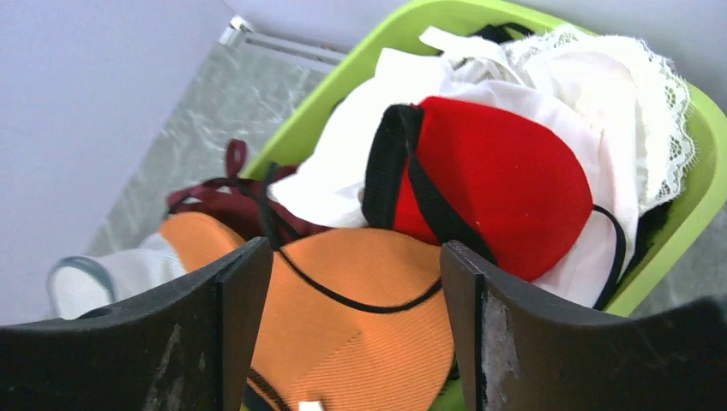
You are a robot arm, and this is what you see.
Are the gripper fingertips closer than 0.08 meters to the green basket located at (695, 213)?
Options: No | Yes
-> No
